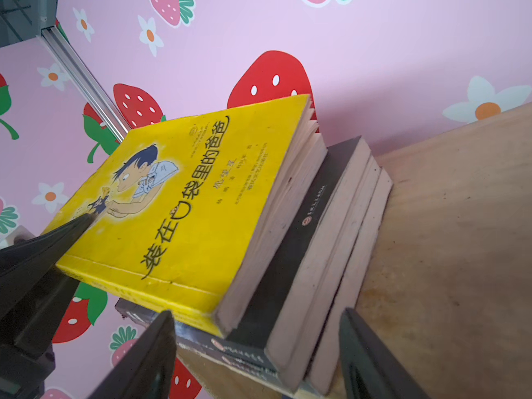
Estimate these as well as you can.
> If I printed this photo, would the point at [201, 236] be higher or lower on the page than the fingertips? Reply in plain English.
In the photo, the point at [201, 236] appears higher than the fingertips.
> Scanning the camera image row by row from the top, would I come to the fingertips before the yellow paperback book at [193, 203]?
No.
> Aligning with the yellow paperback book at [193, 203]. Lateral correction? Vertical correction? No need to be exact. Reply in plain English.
The gripper is lined up with the yellow paperback book at [193, 203] once it moves 0.04 m to the left and 0.01 m up.
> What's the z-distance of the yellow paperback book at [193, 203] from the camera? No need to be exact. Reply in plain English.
Along the camera's viewing axis, the yellow paperback book at [193, 203] is 0.15 m out.
